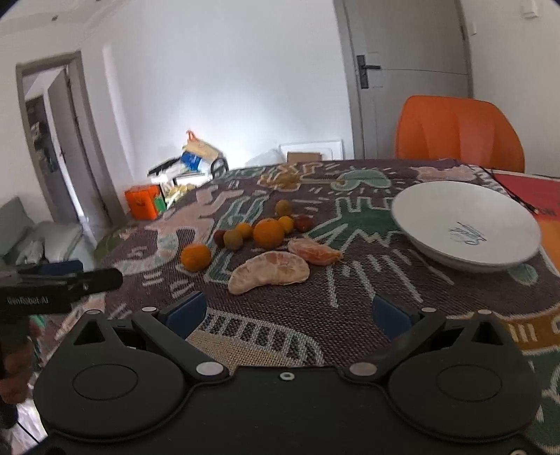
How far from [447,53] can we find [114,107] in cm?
296.2

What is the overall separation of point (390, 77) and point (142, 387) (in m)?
1.839

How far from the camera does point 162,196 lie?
7.084ft

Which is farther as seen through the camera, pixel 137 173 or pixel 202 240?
pixel 137 173

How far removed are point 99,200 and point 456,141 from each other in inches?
124.66

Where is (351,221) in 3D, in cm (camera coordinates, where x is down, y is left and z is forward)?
(-1.4, -9.0, 36.3)

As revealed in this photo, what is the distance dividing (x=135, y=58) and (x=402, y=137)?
2.404 meters

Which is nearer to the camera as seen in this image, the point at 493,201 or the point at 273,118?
the point at 493,201

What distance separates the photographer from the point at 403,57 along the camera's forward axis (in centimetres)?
128.9

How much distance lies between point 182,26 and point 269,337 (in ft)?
7.589

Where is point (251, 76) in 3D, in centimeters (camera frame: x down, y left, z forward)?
(-111.8, 25.6, 163.5)

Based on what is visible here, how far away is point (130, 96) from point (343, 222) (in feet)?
8.455

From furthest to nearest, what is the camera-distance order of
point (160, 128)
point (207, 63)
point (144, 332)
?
point (160, 128), point (207, 63), point (144, 332)

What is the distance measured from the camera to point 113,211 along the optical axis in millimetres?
2467

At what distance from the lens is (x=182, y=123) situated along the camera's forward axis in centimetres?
197.2

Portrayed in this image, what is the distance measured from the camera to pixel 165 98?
6.174 ft

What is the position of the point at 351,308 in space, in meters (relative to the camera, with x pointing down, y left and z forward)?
(0.071, -0.059, 0.229)

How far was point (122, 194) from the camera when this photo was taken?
7.896 feet

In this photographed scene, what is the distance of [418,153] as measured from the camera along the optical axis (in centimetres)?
71.3

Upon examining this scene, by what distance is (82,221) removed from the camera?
9.396 ft

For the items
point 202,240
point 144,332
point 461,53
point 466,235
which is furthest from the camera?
point 461,53

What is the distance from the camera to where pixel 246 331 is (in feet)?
0.739

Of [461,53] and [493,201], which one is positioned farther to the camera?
[461,53]
